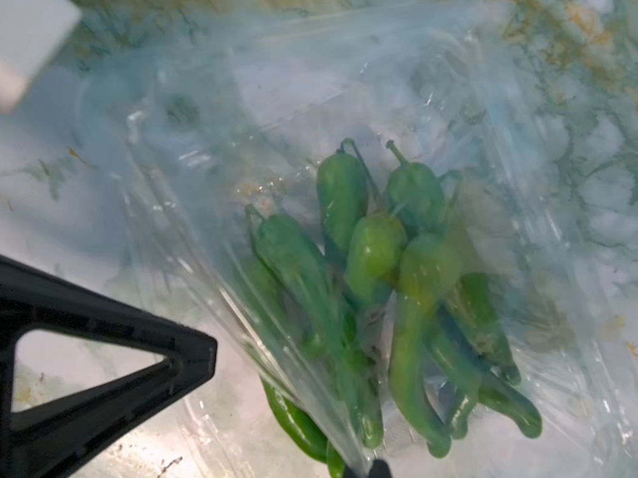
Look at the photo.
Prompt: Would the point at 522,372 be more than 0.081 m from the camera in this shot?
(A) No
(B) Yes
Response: B

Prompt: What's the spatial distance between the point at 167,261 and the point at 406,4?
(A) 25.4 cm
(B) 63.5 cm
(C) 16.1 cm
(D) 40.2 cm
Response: C

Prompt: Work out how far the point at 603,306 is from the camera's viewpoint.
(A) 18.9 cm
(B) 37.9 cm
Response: A

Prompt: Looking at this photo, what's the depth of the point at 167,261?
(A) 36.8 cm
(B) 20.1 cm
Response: B

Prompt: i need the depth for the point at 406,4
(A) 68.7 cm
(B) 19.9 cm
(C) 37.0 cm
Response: B

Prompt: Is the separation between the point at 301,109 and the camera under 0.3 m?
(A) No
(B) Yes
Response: B

